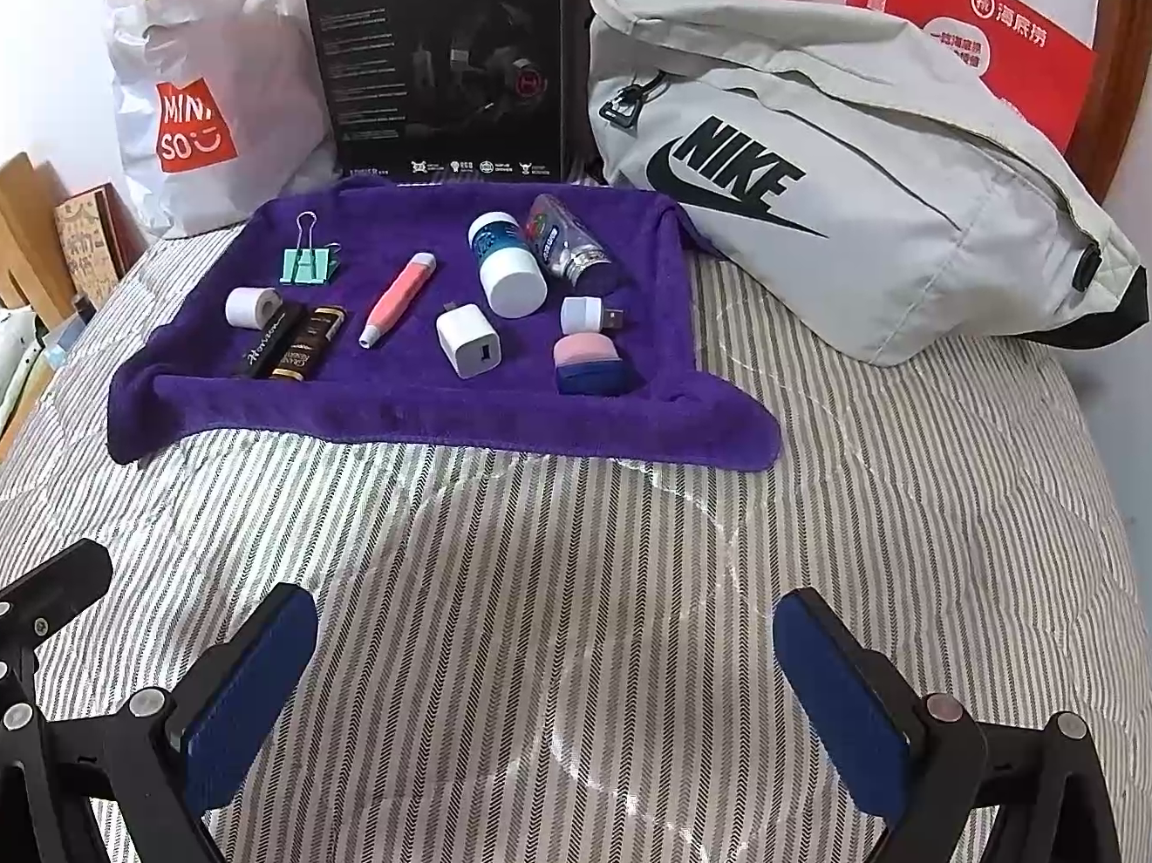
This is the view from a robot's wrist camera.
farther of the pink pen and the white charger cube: The pink pen
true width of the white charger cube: 2.8 cm
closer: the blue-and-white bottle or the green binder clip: The blue-and-white bottle
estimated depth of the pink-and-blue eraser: 27.3 cm
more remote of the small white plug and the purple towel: The small white plug
